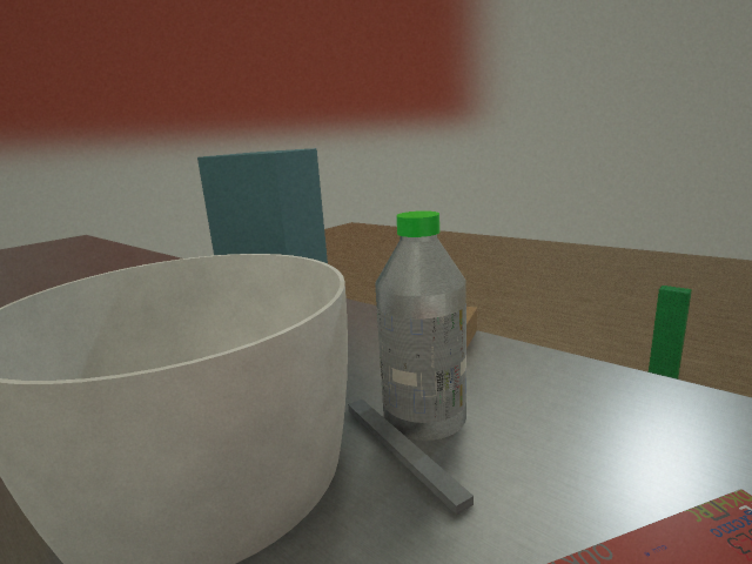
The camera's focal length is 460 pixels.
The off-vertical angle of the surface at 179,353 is 8°.
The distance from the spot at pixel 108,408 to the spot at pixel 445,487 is 19.3 centimetres.
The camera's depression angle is 17°.
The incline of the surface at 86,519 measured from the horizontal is 82°.
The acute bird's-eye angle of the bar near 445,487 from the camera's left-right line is 58°.
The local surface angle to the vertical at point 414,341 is 0°.
